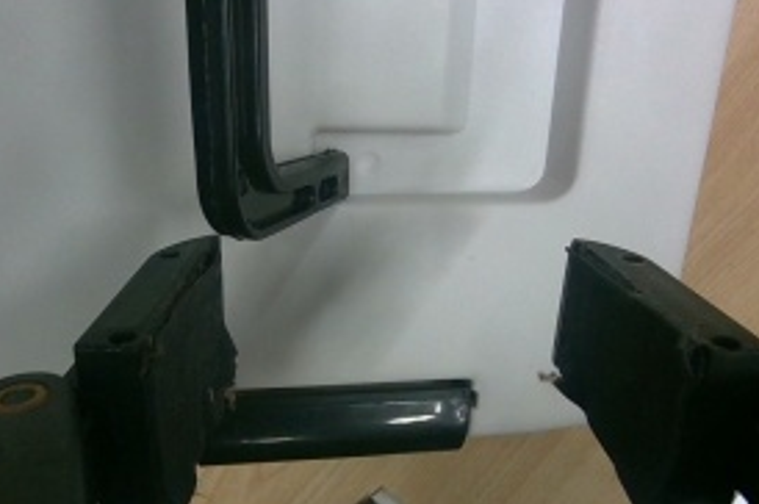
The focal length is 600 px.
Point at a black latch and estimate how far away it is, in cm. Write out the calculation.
Position in the image: (347, 422)
Opposite edges: (337, 387), (340, 456)
Size in the image = √((340 − 337)² + (456 − 387)²) = 69 px
Actual size ≈ 1.7 cm
Distance from the camera = focal length × actual size / size in the image = 600 × 1.7 / 69 = 14.8 cm
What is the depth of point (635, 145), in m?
0.133
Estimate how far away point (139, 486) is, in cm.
7.3
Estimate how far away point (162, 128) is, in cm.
12.2
